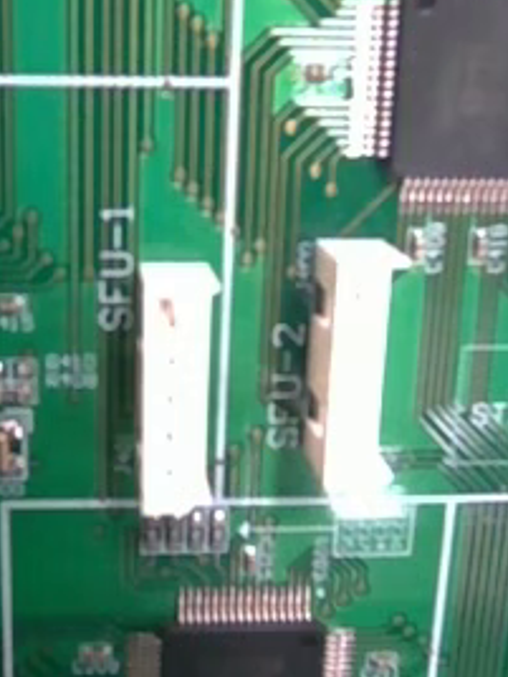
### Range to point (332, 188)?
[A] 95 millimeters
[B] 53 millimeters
B

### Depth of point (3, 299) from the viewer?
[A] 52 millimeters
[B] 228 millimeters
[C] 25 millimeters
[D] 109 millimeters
A

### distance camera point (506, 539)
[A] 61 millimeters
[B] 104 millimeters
A

